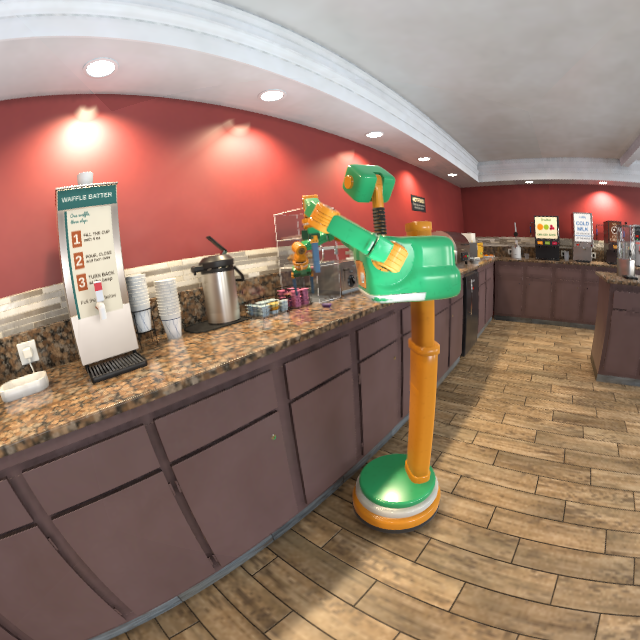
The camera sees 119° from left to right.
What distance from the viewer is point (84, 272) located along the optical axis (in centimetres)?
79.5

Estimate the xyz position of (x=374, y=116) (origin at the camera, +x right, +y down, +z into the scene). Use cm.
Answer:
(36.0, -134.5, 171.2)

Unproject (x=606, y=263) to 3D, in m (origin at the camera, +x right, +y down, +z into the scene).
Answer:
(4.024, -0.794, 2.957)

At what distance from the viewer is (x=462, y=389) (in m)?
2.318

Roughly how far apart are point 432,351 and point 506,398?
5.114 feet

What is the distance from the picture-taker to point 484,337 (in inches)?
135.66

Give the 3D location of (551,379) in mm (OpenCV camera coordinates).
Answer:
(2052, 527, 2165)

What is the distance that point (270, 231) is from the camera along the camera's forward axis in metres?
1.720

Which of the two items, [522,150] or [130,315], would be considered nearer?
[130,315]

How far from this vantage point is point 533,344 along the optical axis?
2.991 m

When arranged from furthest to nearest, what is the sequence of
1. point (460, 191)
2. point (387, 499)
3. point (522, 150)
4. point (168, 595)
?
point (460, 191) → point (522, 150) → point (387, 499) → point (168, 595)

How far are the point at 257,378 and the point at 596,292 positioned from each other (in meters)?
4.408

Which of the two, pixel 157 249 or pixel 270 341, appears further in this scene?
pixel 157 249

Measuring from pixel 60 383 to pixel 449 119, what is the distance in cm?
334.4

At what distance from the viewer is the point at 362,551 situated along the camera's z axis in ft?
3.418

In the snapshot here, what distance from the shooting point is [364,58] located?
1379 mm

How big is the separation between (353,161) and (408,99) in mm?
716

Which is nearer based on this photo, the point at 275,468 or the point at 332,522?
the point at 275,468

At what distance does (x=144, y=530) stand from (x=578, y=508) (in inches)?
71.35

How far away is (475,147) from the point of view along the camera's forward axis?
10.171 feet

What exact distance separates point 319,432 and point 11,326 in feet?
4.452

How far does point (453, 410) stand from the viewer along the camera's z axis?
2.042m

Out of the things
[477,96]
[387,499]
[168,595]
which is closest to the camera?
[168,595]
